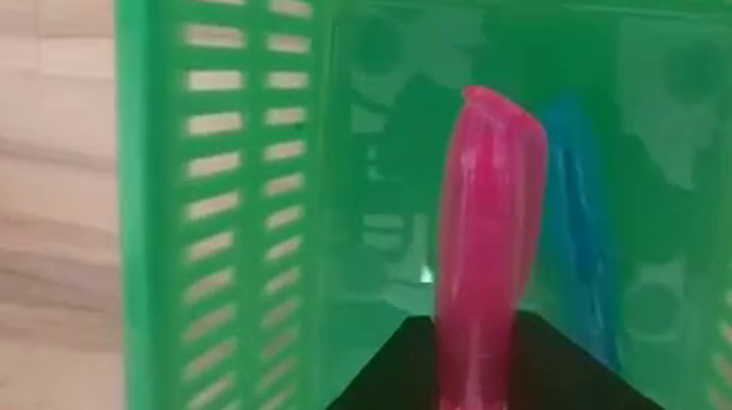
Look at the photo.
* **offset from gripper axis to the pink marker seen at <485, 266> (m):** 0.001 to the right / 0.016 up
* **offset from gripper axis to the blue marker seen at <580, 207> (m):** 0.026 to the right / 0.011 up
* **the blue marker seen at <580, 207> distance along gripper axis (m):** 0.037
